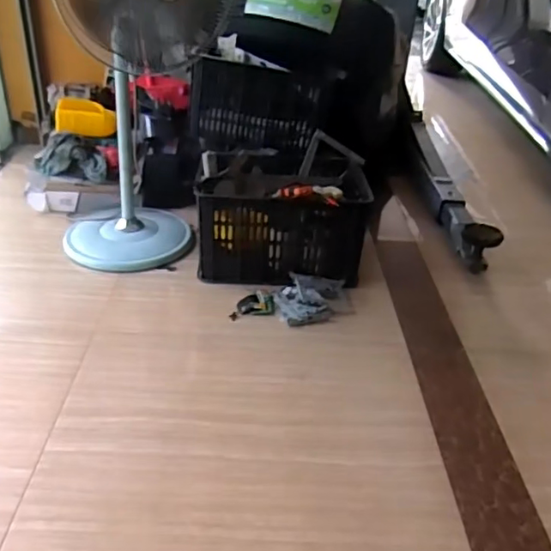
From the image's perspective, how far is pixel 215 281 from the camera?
1691 millimetres

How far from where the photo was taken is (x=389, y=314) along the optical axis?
1.602m

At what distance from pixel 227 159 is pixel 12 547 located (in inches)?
41.86

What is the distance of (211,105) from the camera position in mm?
2032

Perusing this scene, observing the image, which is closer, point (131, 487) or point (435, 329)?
point (131, 487)

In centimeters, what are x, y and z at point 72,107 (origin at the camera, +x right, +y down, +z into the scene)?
(-76.6, -63.3, 212.1)

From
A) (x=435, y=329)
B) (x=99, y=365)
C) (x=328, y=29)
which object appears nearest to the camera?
(x=99, y=365)

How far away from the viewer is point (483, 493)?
1.094m

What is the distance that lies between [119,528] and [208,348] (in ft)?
1.707

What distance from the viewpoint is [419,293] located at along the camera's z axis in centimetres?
172.6

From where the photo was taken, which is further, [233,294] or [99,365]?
[233,294]

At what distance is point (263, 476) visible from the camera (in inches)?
42.39

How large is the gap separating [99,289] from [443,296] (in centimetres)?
101.9

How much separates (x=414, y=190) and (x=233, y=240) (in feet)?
3.278

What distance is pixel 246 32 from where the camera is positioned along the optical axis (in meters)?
2.029

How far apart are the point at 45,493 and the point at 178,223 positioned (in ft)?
3.544

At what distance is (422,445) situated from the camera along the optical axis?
120.0 centimetres

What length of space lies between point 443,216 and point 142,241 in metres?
1.062

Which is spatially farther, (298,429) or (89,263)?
(89,263)

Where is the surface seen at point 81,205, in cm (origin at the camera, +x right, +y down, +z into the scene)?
(-70.5, -25.5, 204.5)

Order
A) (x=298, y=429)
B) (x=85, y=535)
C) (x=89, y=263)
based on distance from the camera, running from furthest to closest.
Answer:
(x=89, y=263)
(x=298, y=429)
(x=85, y=535)

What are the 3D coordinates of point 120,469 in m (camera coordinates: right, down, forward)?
(-0.305, 0.381, 1.106)

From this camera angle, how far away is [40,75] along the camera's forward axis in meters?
2.495
